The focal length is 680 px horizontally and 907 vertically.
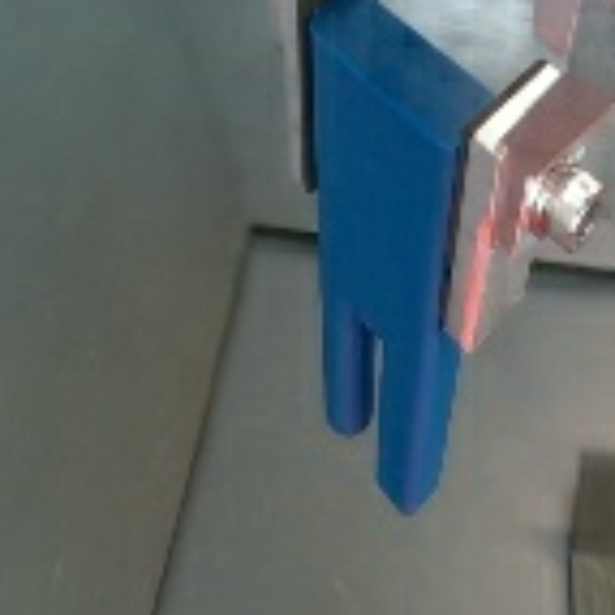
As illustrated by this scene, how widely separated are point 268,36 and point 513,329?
20.9 cm

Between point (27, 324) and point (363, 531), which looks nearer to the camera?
point (27, 324)

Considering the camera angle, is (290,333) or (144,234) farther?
(290,333)

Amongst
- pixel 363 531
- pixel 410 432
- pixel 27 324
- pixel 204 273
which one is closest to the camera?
pixel 410 432

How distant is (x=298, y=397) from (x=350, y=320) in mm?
227

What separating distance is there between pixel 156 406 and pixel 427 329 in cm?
25.2

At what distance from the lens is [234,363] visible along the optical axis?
16.15 inches

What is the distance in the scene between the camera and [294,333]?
0.418m

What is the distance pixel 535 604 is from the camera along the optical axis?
1.069 ft

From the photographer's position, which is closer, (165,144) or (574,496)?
(574,496)

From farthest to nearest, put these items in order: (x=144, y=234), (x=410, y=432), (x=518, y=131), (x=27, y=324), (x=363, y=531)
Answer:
(x=144, y=234)
(x=363, y=531)
(x=27, y=324)
(x=410, y=432)
(x=518, y=131)

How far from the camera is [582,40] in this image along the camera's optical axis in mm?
99

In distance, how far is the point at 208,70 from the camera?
17.77 inches

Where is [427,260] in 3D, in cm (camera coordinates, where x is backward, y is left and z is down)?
(-12.7, -2.3, -0.7)

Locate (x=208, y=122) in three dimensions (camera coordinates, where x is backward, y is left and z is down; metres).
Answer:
(-0.449, 0.063, -0.090)

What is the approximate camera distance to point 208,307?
40.8cm

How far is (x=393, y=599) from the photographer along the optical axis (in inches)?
13.10

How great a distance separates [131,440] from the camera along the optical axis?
13.69 inches

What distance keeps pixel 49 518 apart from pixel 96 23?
8.42 inches

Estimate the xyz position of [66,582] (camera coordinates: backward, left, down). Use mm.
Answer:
(-305, 108, 93)

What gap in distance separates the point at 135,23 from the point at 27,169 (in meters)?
0.114

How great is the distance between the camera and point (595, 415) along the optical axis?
377 mm

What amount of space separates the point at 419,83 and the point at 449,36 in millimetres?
320
